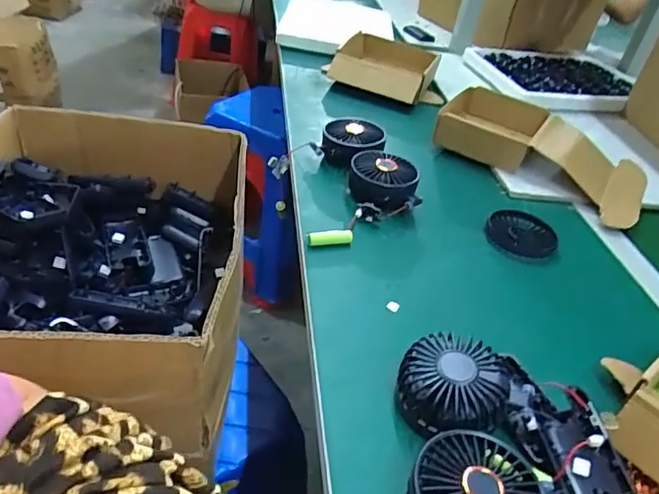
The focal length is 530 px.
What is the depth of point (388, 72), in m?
0.993
